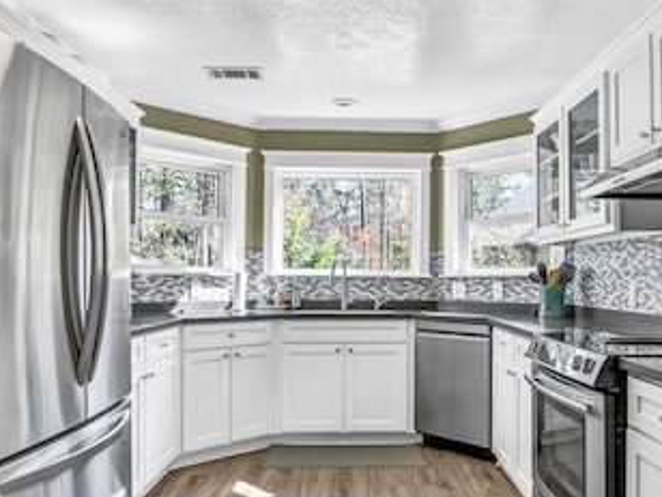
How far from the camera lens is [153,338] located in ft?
11.0

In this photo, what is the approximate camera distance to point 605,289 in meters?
3.75

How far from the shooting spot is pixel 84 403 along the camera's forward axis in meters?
1.92

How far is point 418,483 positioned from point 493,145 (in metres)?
2.45

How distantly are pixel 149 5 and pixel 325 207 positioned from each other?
2335 mm

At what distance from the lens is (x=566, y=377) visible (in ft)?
7.37

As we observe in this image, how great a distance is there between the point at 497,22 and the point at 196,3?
142 centimetres

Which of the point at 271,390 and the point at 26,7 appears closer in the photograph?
the point at 26,7

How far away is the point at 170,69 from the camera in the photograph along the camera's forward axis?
12.9ft

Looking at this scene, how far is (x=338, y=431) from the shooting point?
14.0 ft

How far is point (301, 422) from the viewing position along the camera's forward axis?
427cm

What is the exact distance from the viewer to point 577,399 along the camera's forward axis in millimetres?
2138

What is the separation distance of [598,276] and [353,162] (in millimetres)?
2030

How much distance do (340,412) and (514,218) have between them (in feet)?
6.17

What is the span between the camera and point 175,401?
145 inches

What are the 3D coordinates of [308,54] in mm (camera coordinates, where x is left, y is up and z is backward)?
(123, 1046, -3620)

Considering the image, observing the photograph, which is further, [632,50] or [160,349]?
[160,349]

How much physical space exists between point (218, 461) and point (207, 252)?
1.58 metres

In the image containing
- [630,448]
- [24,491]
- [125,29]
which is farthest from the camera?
[125,29]

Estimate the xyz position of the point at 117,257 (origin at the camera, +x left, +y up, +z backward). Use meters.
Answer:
(0.74, -0.04, -2.22)

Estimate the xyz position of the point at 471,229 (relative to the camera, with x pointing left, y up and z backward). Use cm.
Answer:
(-108, 13, -491)

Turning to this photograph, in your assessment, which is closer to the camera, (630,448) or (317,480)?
(630,448)

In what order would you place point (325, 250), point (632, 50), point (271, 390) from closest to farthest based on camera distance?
point (632, 50) → point (271, 390) → point (325, 250)
